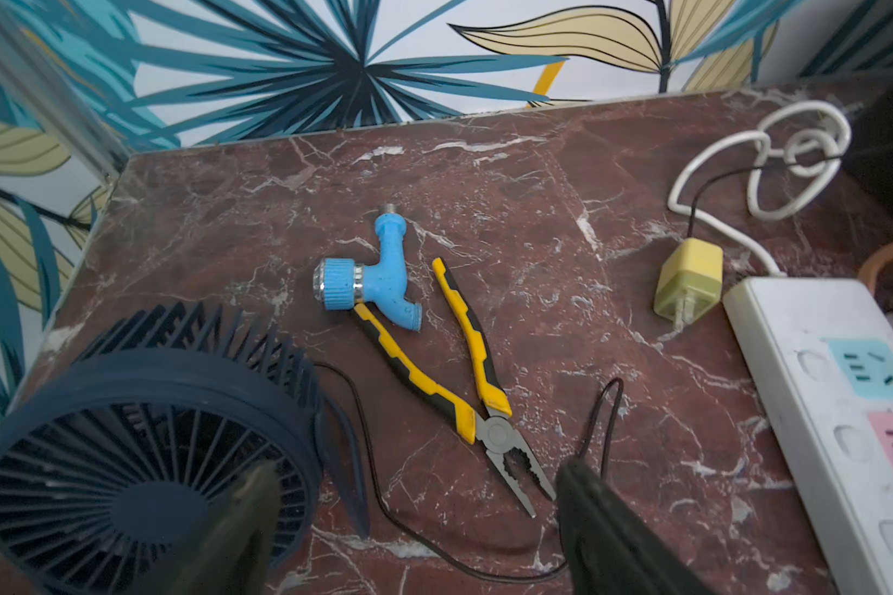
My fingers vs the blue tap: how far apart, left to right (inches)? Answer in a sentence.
The left/right gap between the gripper fingers and the blue tap measures 2.0 in to the left.
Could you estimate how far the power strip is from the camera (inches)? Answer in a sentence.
In camera coordinates, the power strip has a depth of 9.7 in.
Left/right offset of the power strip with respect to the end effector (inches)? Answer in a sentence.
For the fingers to line up with the power strip, the hand should shift 10.0 in to the right.
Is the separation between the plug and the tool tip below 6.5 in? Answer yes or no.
No.
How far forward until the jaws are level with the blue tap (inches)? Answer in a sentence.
Measured along the approach axis, the fingertips are short of the blue tap by 6.9 in.
